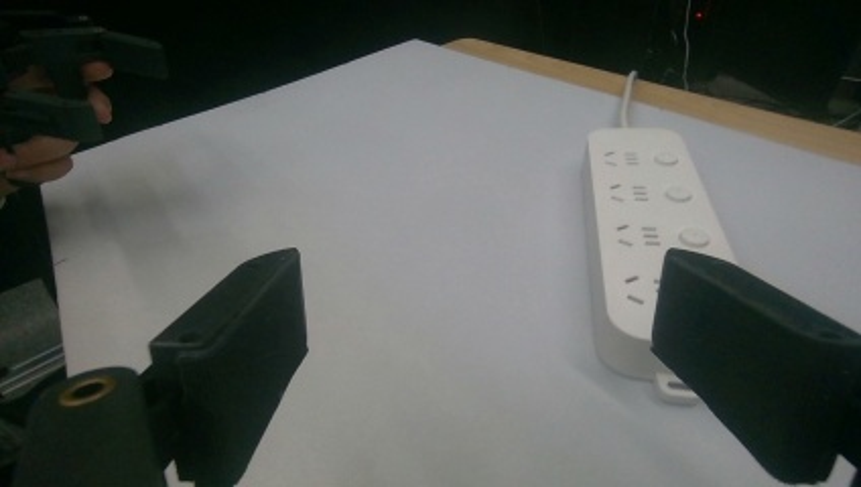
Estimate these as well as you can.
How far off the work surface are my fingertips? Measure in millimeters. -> ~118 millimetres
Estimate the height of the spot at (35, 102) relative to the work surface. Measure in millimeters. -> ~120 millimetres
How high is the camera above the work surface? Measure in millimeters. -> ~198 millimetres
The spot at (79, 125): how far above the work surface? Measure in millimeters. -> ~106 millimetres
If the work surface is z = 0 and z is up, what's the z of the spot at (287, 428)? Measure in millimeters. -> ~0 millimetres
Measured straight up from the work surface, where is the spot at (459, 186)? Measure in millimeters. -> ~0 millimetres
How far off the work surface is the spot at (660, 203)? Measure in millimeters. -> ~32 millimetres
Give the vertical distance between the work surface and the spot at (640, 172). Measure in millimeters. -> ~32 millimetres
